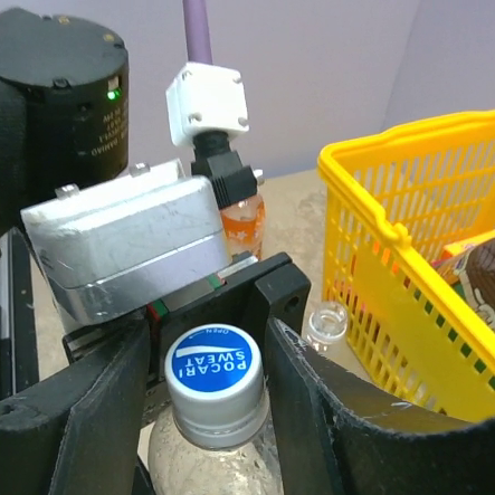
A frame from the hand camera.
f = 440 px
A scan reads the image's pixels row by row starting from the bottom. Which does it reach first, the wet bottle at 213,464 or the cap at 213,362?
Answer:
the wet bottle
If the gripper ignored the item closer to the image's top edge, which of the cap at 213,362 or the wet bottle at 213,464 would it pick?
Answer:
the wet bottle
